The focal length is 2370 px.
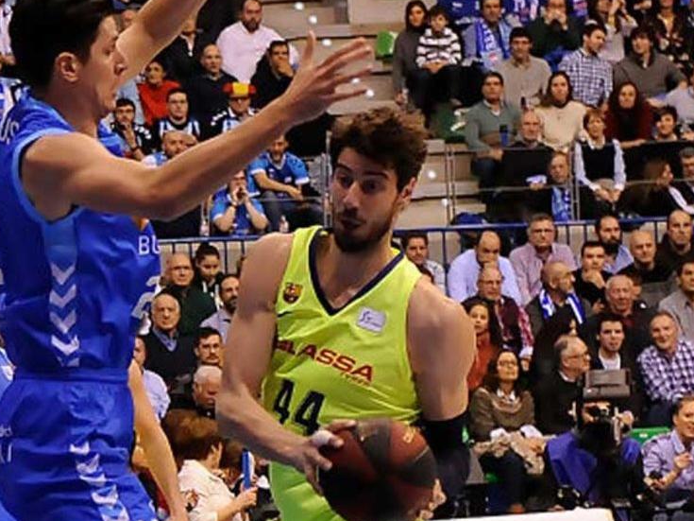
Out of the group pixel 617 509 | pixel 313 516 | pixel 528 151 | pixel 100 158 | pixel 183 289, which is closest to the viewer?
pixel 100 158

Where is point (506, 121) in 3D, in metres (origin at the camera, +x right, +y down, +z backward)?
(1.46, -1.27, -21.73)

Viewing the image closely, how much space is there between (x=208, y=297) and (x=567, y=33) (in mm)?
6822

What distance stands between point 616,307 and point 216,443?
5.37 metres

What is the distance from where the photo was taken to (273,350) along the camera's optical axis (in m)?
6.75

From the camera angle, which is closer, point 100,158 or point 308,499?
point 100,158

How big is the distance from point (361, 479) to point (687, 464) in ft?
29.5

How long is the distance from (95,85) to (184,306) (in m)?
11.6

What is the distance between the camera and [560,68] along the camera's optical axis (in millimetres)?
22565

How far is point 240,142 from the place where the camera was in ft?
17.2

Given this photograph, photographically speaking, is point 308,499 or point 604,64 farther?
point 604,64

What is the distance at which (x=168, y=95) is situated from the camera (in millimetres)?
20865

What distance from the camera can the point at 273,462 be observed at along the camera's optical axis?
6571 millimetres

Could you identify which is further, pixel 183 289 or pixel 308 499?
pixel 183 289

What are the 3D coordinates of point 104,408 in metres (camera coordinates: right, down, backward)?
(-0.61, 0.37, -5.97)

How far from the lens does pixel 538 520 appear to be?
1265 centimetres

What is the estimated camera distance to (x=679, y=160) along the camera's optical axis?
2133 cm

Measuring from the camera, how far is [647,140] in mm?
21516

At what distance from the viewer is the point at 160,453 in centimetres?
710

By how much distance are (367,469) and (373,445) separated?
7 centimetres

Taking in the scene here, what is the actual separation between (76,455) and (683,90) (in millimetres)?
17193

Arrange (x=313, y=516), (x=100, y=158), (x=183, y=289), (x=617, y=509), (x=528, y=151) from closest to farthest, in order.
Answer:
(x=100, y=158) < (x=313, y=516) < (x=617, y=509) < (x=183, y=289) < (x=528, y=151)

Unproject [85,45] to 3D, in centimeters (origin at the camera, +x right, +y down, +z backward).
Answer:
(-66, -54, -594)
